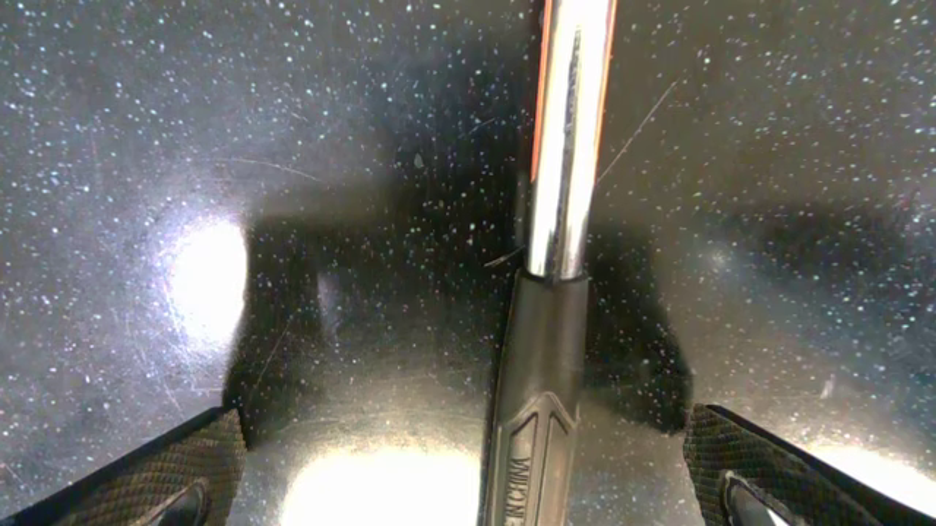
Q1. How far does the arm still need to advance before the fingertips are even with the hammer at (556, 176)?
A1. 0.008 m

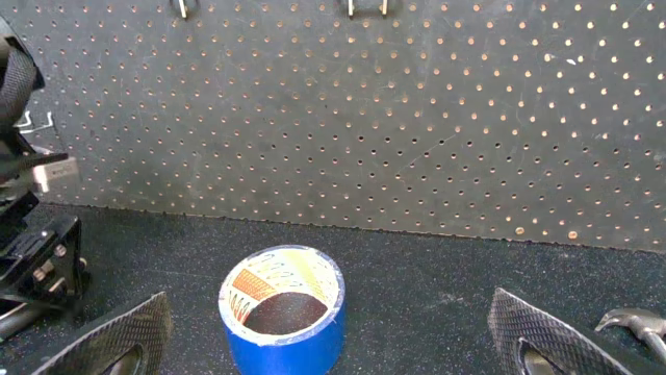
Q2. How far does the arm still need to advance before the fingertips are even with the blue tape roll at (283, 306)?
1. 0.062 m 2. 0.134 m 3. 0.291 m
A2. 2.

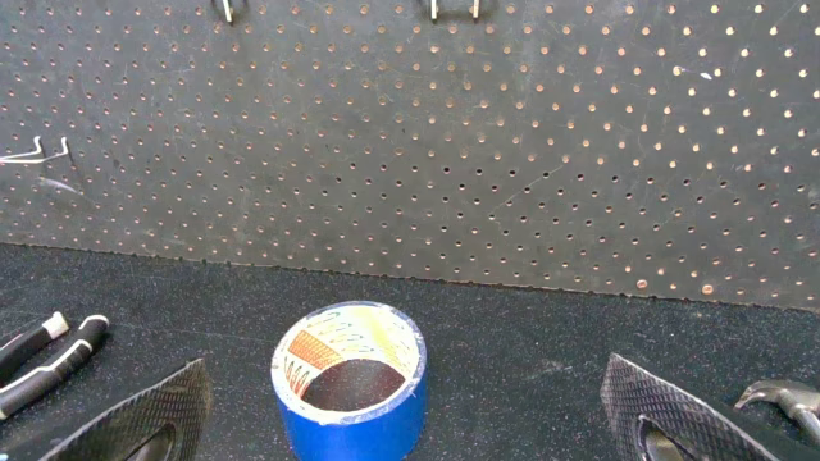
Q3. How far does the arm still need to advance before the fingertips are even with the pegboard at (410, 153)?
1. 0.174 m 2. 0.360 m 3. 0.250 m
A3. 3.

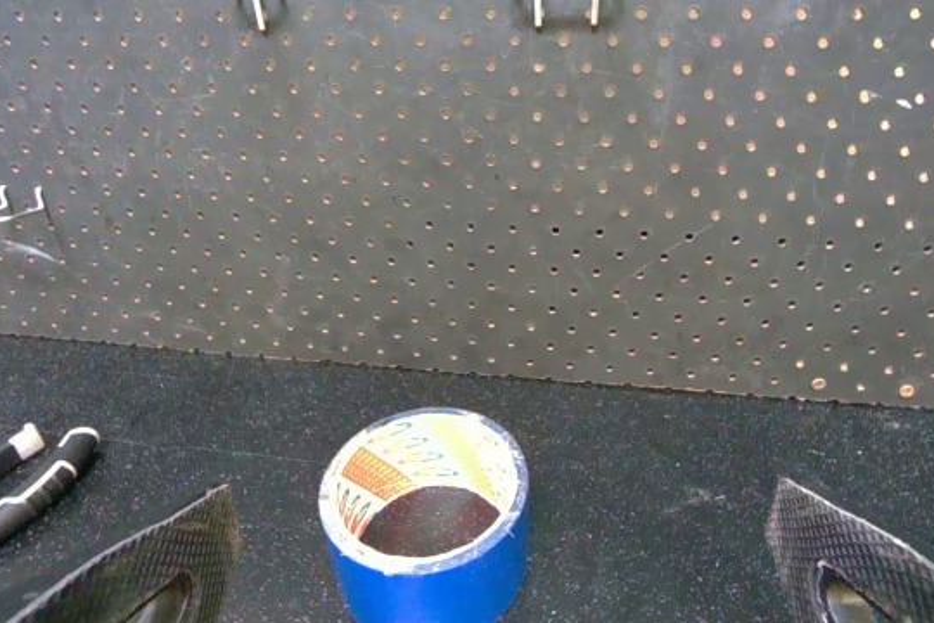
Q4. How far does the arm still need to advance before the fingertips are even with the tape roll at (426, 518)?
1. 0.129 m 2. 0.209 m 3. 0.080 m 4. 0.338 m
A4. 1.

